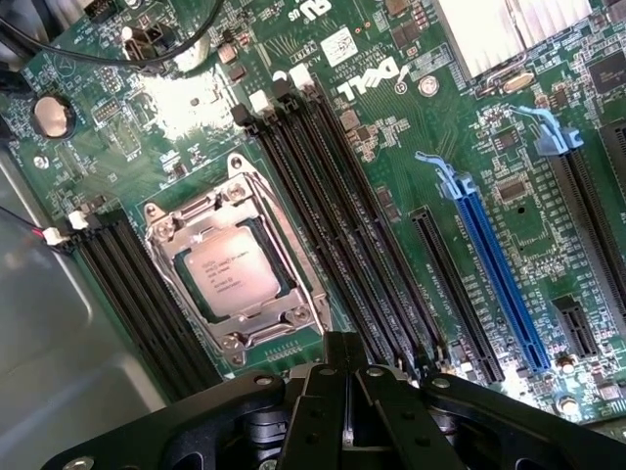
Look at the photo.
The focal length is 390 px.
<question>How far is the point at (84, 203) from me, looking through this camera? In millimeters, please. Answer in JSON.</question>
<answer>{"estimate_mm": 215}</answer>
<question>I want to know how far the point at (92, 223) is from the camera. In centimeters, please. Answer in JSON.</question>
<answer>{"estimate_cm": 19}</answer>
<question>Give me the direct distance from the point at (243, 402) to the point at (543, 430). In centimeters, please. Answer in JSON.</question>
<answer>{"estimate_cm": 7}</answer>
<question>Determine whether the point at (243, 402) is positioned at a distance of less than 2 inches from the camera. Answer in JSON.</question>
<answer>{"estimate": false}</answer>
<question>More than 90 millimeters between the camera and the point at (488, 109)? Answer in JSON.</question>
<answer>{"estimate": true}</answer>
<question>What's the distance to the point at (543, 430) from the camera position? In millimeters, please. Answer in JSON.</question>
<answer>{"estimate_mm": 80}</answer>
